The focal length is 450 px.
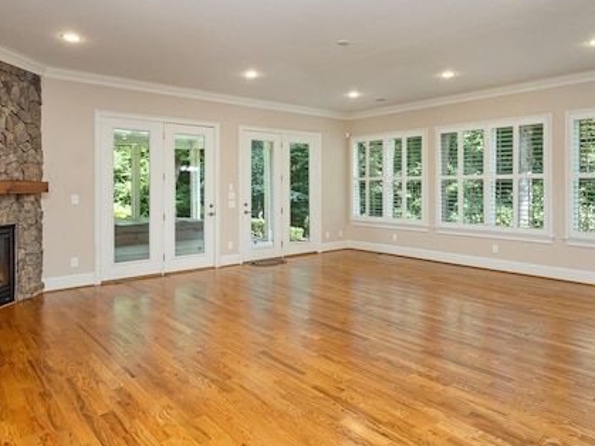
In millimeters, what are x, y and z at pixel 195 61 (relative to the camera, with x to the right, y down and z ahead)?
(-1175, -1858, 4994)

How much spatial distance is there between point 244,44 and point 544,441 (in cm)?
397

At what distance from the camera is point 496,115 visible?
6585mm

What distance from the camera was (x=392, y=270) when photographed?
681cm

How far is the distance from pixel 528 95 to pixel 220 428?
19.7 ft

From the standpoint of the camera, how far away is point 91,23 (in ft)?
12.5

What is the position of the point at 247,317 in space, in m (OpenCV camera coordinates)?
(-0.49, 0.92, 4.48)

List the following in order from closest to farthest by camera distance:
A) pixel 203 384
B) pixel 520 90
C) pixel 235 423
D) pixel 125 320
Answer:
pixel 235 423 < pixel 203 384 < pixel 125 320 < pixel 520 90

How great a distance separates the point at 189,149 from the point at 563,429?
5.61 m

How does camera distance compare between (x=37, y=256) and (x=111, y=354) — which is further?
(x=37, y=256)

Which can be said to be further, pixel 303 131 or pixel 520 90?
pixel 303 131

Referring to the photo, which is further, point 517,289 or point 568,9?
point 517,289

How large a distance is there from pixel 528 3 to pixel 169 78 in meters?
4.28

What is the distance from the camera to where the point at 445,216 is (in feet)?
24.2

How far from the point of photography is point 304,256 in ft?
26.8

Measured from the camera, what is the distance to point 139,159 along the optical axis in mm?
6151

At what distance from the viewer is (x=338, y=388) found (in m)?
2.97

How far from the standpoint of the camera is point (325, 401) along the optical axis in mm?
2804

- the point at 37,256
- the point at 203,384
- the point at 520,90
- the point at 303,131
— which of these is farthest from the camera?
the point at 303,131

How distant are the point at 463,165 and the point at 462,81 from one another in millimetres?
1474

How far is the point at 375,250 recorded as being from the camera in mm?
8562

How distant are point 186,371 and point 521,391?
7.32 ft

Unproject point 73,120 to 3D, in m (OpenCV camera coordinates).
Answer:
(-2.84, -1.31, 5.56)
